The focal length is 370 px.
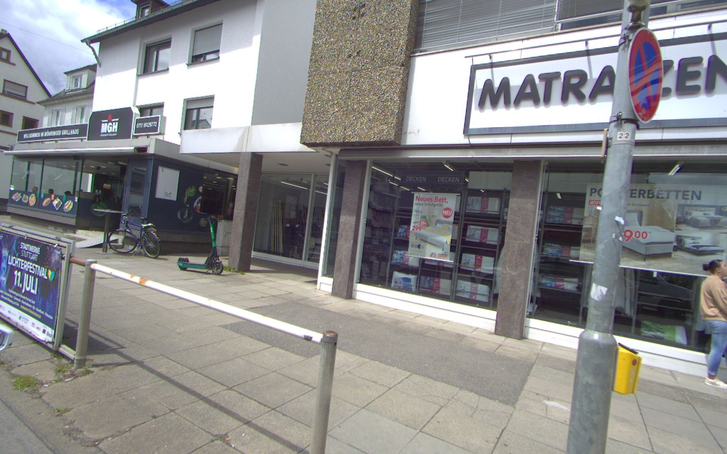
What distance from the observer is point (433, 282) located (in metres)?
7.48

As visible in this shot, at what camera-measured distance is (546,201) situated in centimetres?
663

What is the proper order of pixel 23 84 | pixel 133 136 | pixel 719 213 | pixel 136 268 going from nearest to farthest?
1. pixel 719 213
2. pixel 136 268
3. pixel 133 136
4. pixel 23 84

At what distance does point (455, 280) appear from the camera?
24.0 feet

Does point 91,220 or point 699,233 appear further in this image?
point 91,220

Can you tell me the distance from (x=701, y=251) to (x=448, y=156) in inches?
144

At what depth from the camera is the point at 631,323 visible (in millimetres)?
7275

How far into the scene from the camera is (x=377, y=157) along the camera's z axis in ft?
22.8

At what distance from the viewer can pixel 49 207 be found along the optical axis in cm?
1384

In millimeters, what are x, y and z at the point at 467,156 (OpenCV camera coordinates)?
(1678, -1266, 6100)

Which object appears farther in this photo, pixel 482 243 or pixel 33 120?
pixel 33 120

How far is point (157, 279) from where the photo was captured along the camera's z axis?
739 cm

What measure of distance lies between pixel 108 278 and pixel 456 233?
6.69 meters

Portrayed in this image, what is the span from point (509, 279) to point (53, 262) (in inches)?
225

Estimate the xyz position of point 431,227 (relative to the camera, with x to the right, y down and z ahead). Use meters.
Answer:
(1.25, -0.18, 6.98)

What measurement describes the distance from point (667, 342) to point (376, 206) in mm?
5927

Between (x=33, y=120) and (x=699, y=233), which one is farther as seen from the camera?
(x=33, y=120)

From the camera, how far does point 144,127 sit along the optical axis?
10.9 m

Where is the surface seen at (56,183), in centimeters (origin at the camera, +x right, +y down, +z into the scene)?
(-1843, -308, 2228)

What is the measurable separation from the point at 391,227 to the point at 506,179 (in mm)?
3451

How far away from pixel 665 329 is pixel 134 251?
38.5ft

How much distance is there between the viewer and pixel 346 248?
751 cm

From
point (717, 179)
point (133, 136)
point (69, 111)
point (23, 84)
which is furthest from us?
point (23, 84)
